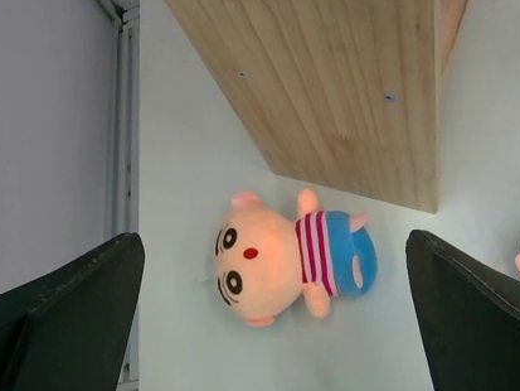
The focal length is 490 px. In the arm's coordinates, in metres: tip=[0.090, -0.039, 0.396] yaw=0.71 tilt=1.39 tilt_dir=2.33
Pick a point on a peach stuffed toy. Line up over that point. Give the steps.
Peach stuffed toy: pixel (276, 259)
Spot straight below the gripper: (392, 388)
Gap right in the picture ≈ -0.090 m
Gap up in the picture ≈ 0.110 m
Picture right, in the arm's axes = (cos(yaw), sin(yaw)) = (cos(0.71), sin(0.71)) = (0.758, 0.652)
Picture up, in the arm's axes = (-sin(yaw), cos(yaw)) = (-0.652, 0.758)
Move = gap right × picture right + gap up × picture up = -0.090 × (0.758, 0.652) + 0.110 × (-0.652, 0.758) = (-0.140, 0.025) m
Target = tip + move = (0.090, -0.039) + (-0.140, 0.025) = (-0.050, -0.014) m
Distance to move = √((-0.140)² + 0.025²) = 0.142 m
Lined up already (within 0.02 m)? 0.142 ≥ 0.02, so no
